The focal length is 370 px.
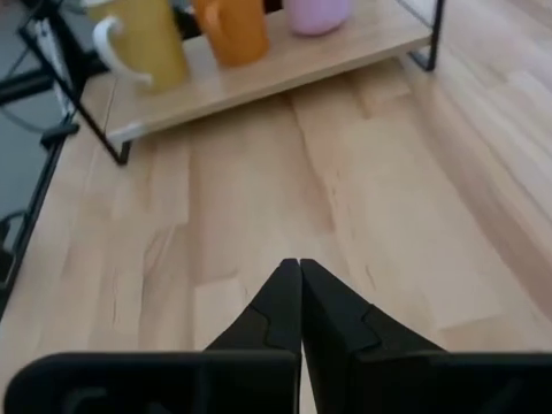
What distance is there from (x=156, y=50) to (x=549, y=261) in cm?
43.8

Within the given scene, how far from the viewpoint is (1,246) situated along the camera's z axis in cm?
38.1

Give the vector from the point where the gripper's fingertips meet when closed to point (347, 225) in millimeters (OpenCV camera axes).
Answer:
(56, -3, 227)

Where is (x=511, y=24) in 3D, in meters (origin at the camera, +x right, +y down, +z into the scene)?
(0.300, -0.233, 0.482)

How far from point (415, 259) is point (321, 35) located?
0.32m

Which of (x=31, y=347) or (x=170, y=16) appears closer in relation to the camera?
(x=31, y=347)

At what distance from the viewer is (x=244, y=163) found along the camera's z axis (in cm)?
42.1

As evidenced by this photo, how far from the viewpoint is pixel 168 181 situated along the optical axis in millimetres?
432

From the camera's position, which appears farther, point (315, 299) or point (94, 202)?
point (94, 202)

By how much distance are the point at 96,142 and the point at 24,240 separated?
16.9 centimetres

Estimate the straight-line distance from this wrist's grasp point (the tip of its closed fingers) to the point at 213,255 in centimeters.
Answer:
25.0

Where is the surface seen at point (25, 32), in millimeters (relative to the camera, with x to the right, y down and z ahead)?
(-241, -168, 354)

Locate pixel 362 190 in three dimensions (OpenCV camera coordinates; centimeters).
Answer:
(8.3, -1.6, 36.0)

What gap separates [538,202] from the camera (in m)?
0.31

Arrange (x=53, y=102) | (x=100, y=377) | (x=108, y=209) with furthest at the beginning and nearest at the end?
(x=53, y=102) > (x=108, y=209) > (x=100, y=377)

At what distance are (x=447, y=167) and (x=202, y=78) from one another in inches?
12.19

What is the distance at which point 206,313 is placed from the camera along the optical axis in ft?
1.02

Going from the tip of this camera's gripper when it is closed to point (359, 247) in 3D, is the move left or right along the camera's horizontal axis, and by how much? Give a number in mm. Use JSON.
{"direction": "right", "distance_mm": 63}

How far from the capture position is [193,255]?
35.3cm

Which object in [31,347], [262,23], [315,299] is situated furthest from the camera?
[262,23]

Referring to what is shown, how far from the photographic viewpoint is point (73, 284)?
1.194ft

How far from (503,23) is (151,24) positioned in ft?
1.44

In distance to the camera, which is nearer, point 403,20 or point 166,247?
point 166,247

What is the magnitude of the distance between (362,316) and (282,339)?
0.72 inches

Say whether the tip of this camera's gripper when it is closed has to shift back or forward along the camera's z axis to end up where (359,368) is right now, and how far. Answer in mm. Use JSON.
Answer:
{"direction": "back", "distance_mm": 51}

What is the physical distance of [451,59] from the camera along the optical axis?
1.517 ft

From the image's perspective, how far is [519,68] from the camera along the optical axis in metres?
0.42
